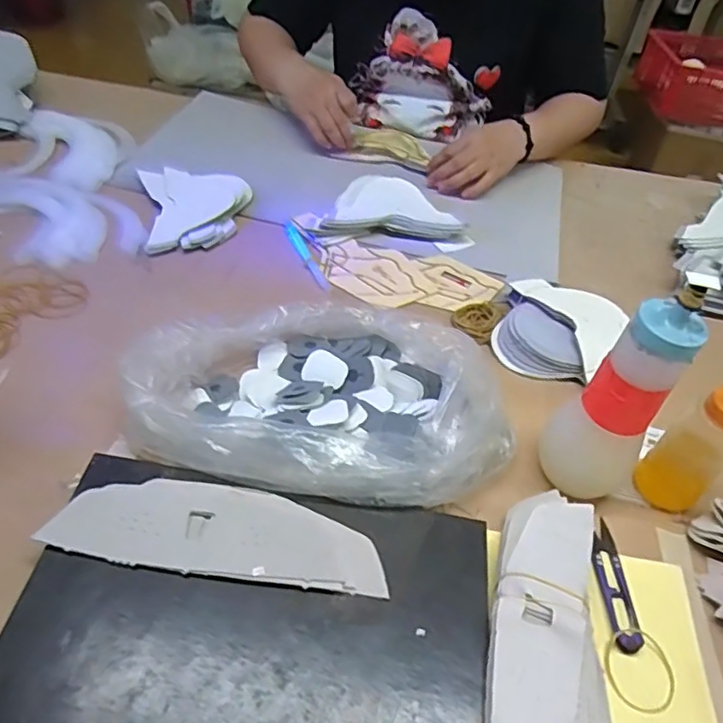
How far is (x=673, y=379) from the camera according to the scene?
39.7cm

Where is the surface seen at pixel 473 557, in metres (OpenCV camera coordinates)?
(0.078, 0.138, 0.421)

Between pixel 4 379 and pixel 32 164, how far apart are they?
37.3 cm

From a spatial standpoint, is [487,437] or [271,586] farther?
[487,437]

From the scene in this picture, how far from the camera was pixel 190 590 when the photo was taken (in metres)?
0.386

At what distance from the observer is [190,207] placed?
709 millimetres

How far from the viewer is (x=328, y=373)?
0.534m

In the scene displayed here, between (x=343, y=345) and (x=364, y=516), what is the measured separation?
179 mm

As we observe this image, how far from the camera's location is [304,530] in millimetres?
417

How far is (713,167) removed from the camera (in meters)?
2.215

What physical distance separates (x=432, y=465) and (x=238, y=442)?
0.467 feet

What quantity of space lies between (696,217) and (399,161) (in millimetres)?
409

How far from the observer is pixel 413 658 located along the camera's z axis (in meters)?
0.373

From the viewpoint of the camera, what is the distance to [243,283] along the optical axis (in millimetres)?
664

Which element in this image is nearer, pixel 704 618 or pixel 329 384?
pixel 704 618

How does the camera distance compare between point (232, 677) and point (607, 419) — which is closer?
point (232, 677)

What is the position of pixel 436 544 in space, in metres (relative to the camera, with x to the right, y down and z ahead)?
(0.053, 0.130, 0.423)

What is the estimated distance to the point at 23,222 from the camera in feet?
2.230

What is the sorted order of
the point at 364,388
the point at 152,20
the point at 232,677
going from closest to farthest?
the point at 232,677 → the point at 364,388 → the point at 152,20

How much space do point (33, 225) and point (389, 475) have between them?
519 millimetres

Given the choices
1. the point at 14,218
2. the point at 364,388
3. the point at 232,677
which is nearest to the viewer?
the point at 232,677

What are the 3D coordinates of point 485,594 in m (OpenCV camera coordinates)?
(0.084, 0.157, 0.404)

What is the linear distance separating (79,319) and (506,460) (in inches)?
16.76
